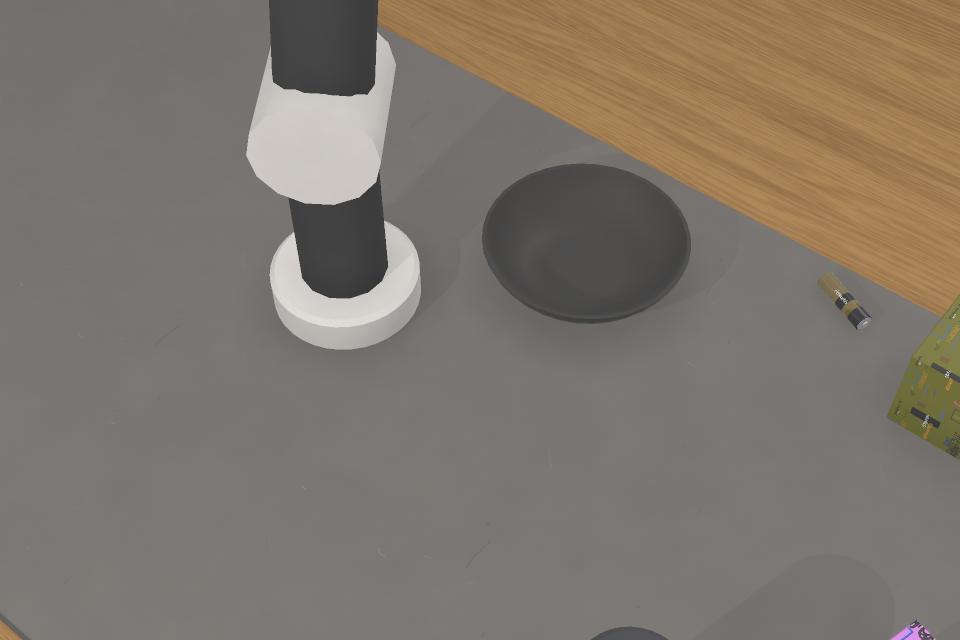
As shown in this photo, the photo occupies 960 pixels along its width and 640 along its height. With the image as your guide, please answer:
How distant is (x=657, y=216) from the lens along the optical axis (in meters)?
1.031

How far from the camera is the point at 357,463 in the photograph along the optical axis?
3.018 feet

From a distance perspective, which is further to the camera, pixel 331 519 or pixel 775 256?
pixel 775 256

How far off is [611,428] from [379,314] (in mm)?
188

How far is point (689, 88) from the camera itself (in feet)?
7.335

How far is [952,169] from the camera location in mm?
2111

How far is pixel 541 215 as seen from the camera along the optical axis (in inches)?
41.26

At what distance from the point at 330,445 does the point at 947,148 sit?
1.537m

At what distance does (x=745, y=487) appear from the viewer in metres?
0.906

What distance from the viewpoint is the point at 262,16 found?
122.7cm

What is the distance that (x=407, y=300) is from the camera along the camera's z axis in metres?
0.975

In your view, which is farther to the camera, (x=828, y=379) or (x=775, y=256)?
(x=775, y=256)

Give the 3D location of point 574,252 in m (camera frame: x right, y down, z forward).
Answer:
(0.075, -0.053, 1.036)

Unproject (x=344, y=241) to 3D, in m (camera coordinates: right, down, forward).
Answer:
(-0.095, -0.055, 0.920)

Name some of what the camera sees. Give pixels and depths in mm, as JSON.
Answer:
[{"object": "bowl", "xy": [586, 242], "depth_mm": 1043}]

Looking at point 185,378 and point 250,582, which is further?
point 185,378

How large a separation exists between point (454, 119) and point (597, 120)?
3.556ft

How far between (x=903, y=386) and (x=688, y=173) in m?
1.235
